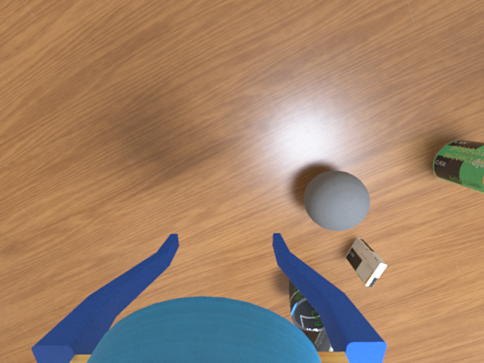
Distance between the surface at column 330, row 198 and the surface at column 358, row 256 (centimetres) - 13.5 centimetres
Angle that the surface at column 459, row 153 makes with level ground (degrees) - 90 degrees
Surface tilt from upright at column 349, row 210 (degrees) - 83 degrees
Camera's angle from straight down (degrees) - 18 degrees
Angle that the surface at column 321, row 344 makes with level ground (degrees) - 58 degrees
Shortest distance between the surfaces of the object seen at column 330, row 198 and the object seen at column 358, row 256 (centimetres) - 5.9 centimetres
